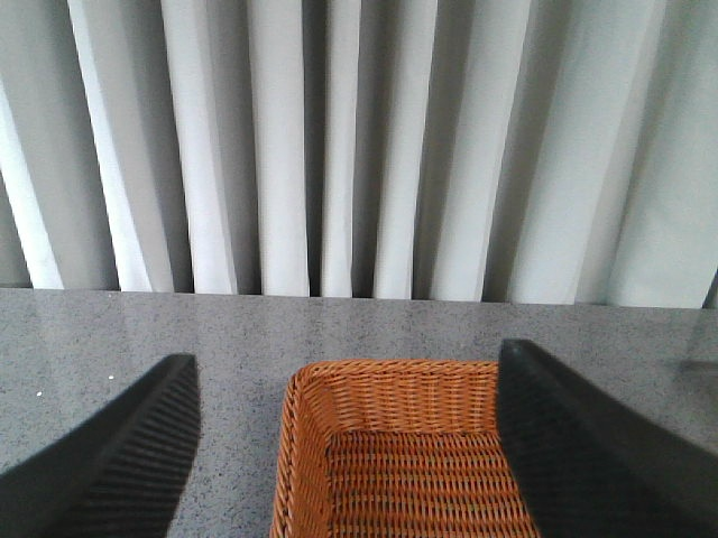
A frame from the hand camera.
I need the actual distance from the spot at (189, 322) to the spot at (385, 426), not the on-screen one.
(1) 286 millimetres
(2) 483 millimetres
1
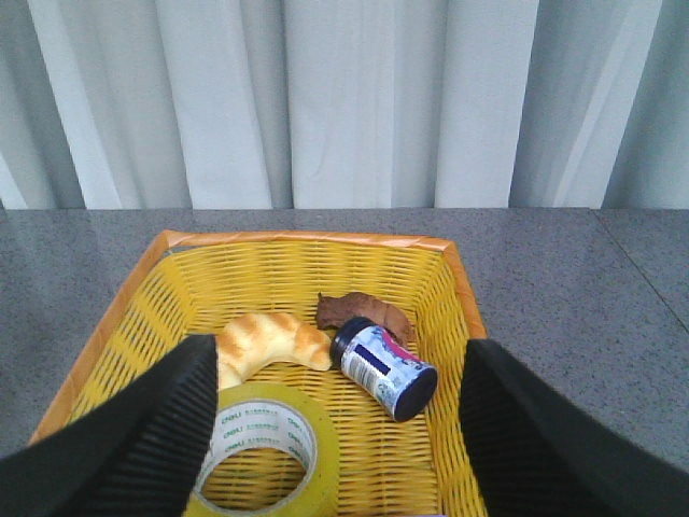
I need the actual distance from the spot at (129, 247) to the spot at (212, 271), not the on-screen one.
(1) 159 millimetres
(2) 253 millimetres
(3) 63 millimetres
(4) 100 millimetres
1
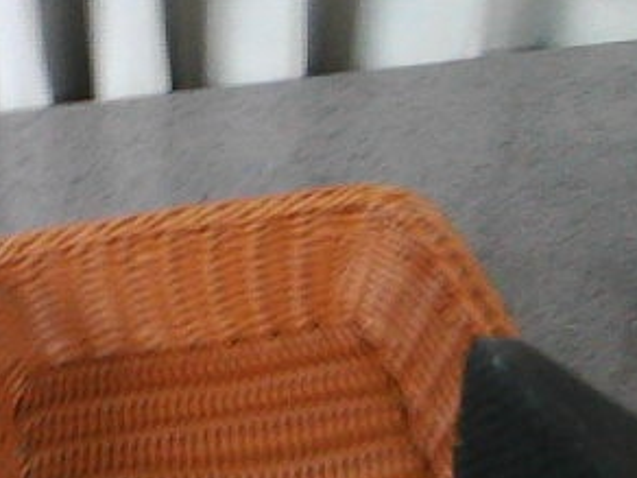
I need the actual distance from the spot at (369, 317) to the spot at (415, 276), not the on-screen one.
(1) 35 millimetres
(2) 59 millimetres
1
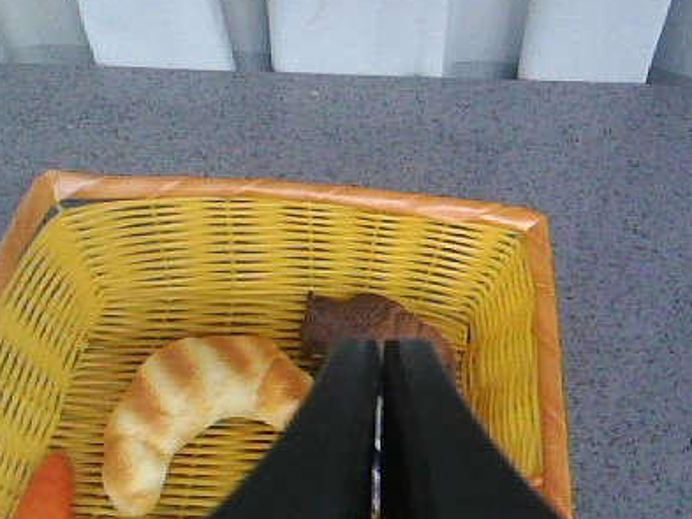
I need the actual distance from the spot at (60, 261) to the spot at (95, 164), not the on-screen one.
(1) 118 millimetres
(2) 240 millimetres
1
